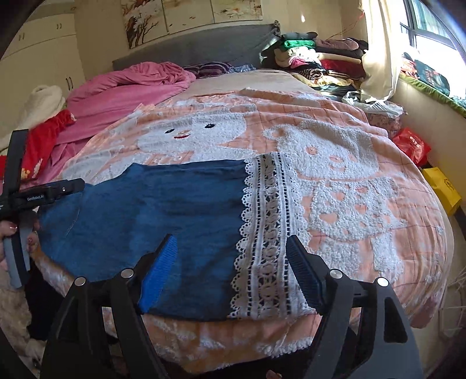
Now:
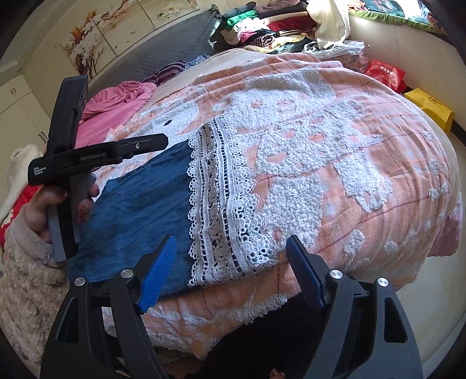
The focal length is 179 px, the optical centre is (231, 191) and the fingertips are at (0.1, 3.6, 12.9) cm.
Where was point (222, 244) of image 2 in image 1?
[272, 285]
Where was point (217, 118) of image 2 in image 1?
[282, 154]
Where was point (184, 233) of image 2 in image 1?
[227, 261]
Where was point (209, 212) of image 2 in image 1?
[263, 251]
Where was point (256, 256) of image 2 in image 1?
[306, 305]
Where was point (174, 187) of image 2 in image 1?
[221, 209]
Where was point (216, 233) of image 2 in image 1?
[267, 272]
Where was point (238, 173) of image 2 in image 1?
[300, 224]
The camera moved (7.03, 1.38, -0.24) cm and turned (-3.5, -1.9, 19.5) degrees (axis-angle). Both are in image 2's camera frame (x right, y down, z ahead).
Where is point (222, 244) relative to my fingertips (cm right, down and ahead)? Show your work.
In image 1: (272, 285)
Lens distortion: too large to triangulate
Depth by eye ≈ 13.2 cm
Right of the camera = (x - centre x) × depth / focal length = (222 - 231) × 13.2 / 179 = -0.7 cm
Down from the camera = (y - centre y) × depth / focal length = (244 - 191) × 13.2 / 179 = 3.9 cm
Offset = (right, down, depth) - fingertips = (-0.7, 3.9, 13.2) - (0.1, 3.6, 12.9) = (-0.8, 0.3, 0.3) cm
If I closed now, would that point be between the fingertips? yes
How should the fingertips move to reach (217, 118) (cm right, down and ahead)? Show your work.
In image 1: (282, 154)
Lens distortion: small
Corrected for the turn = (282, 154) rotated by (3.5, 1.9, -19.5) degrees = (272, 126)
Shift in x = 272 - 217 = 55 px
Pixels from centre = 272 - 231 = 41 px
Depth = (focal length × move right - pixels from centre × move ahead) / shift = (179 × 7.03 - 41 × (-0.24)) / 55 = (1258.37 - (-9.84)) / 55 = 1268.21 / 55 = 23.1 cm
Right of the camera ≈ -1.9 cm
Down from the camera ≈ -10.1 cm
Offset = (right, down, depth) - fingertips = (-1.9, -10.1, 23.1) - (0.1, 3.6, 12.9) = (-2.0, -13.7, 10.2) cm
If I closed now, would that point be between the fingertips? no
